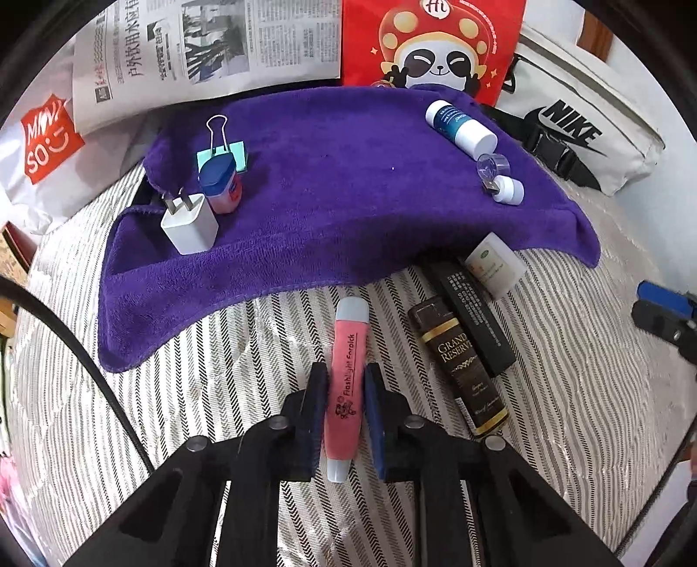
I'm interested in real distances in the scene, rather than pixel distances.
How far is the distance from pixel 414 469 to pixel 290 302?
103 mm

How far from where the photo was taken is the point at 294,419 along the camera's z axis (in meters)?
0.083

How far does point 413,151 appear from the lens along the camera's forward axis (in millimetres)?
207

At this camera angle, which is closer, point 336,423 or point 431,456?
point 431,456

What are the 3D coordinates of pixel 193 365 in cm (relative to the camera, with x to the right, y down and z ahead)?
(-8.0, 3.3, 12.4)

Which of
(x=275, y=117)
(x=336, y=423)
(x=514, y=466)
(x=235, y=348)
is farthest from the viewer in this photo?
(x=275, y=117)

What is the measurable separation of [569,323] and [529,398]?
0.072 metres

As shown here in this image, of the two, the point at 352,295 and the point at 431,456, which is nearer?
the point at 431,456

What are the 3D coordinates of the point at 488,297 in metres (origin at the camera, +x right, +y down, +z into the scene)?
(0.088, -0.003, 0.148)

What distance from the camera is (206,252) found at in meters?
0.112

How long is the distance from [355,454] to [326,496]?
2.6 centimetres

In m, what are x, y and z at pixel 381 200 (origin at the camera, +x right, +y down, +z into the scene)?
(0.026, -0.071, 0.174)

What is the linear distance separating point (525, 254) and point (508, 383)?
0.101m

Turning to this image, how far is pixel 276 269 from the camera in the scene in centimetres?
12.6

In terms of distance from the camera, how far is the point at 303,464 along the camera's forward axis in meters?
0.066

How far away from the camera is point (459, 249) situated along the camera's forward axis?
14.6 cm

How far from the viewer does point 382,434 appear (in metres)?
0.075

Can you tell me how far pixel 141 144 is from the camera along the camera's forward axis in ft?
0.665

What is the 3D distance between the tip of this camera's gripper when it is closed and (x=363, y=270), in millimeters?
53

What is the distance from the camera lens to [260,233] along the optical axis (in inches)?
6.21

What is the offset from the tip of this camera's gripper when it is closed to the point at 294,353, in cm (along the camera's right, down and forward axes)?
(-2.4, -0.9, 0.0)

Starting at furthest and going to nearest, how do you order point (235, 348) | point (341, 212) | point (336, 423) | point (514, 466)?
point (341, 212)
point (235, 348)
point (336, 423)
point (514, 466)

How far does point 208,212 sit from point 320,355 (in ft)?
0.358

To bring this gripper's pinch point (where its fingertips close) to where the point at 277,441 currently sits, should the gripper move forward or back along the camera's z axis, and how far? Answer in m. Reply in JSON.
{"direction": "back", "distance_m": 0.060}

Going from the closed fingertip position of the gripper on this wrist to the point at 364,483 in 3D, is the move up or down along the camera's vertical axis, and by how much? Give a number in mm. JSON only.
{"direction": "down", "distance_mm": 49}

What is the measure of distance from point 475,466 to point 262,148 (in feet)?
0.846

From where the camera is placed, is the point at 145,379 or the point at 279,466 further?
the point at 145,379
